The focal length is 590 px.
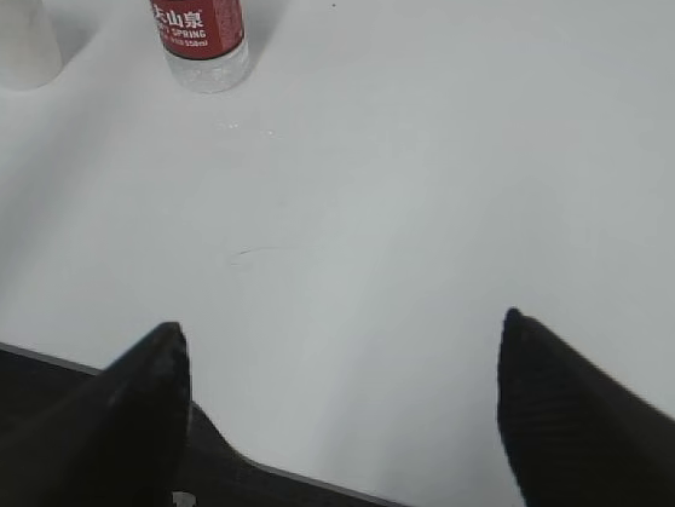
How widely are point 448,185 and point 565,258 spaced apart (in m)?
0.09

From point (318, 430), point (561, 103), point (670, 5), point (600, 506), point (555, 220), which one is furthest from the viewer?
point (670, 5)

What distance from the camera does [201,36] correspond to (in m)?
0.37

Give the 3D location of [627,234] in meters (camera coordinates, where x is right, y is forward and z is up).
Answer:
(0.187, 0.382, 0.013)

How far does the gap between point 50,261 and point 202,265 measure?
0.10m

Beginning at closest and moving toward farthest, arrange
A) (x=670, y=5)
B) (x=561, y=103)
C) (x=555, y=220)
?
(x=555, y=220) → (x=561, y=103) → (x=670, y=5)

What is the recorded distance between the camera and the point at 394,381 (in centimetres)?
33.3

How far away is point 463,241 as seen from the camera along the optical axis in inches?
15.00

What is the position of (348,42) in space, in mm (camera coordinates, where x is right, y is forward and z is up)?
(10, 486, 174)

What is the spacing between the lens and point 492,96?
45.1 cm

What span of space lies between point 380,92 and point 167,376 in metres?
0.38

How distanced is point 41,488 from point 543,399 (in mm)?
73

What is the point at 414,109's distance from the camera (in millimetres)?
444

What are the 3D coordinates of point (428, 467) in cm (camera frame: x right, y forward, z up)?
(4.7, 31.0, -11.0)

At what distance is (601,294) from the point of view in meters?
0.36

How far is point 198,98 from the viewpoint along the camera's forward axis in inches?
17.73

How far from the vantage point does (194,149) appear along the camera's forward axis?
0.43m

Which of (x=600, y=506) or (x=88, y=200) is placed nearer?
(x=600, y=506)

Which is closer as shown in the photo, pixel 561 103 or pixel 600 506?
pixel 600 506

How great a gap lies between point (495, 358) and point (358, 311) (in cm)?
8.3

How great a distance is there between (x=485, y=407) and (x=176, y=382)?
0.25 m

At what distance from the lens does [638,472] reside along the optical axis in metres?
0.07

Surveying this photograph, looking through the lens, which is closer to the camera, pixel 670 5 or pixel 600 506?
pixel 600 506
